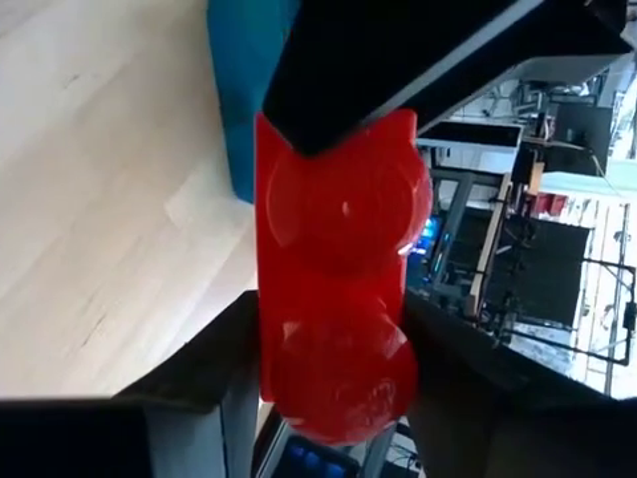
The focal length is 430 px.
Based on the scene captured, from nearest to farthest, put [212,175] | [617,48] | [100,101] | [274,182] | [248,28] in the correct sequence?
1. [274,182]
2. [617,48]
3. [100,101]
4. [248,28]
5. [212,175]

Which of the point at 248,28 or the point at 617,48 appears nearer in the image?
the point at 617,48

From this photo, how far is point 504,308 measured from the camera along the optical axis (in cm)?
358.3

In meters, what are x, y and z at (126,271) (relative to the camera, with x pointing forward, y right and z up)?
(0.286, -0.133, -0.022)

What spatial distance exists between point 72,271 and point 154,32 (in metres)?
0.16

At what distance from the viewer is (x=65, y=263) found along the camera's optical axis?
24.2 cm

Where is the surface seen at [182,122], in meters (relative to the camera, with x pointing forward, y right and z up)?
(0.306, -0.100, 0.085)

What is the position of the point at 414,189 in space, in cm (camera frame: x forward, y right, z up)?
(7.9, 1.7, 0.9)

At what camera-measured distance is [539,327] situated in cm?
373.2

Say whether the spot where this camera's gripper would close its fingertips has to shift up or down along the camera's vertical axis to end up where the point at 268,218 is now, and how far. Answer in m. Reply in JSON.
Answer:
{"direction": "up", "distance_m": 0.022}

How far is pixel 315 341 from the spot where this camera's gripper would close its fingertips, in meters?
0.03

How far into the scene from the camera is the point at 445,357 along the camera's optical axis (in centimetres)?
7.5

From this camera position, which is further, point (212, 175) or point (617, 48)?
point (212, 175)

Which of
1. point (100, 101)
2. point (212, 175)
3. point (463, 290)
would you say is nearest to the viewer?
point (100, 101)

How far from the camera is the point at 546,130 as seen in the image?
12.875ft

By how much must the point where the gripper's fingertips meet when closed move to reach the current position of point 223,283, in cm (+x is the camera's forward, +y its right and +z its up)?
(28.4, -8.8, -2.3)

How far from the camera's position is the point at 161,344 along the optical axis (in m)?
0.33

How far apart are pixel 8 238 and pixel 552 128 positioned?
4396mm

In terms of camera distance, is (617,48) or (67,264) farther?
(67,264)

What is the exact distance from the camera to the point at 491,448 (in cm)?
6.3

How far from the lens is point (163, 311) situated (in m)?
0.33

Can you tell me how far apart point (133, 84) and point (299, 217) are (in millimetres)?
235

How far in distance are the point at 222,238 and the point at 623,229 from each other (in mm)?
4688

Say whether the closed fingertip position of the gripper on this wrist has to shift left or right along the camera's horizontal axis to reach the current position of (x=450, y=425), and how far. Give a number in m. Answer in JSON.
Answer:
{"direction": "right", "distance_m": 0.023}

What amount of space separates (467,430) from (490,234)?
3802 millimetres

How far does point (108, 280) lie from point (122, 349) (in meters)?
0.06

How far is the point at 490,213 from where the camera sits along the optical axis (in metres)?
3.81
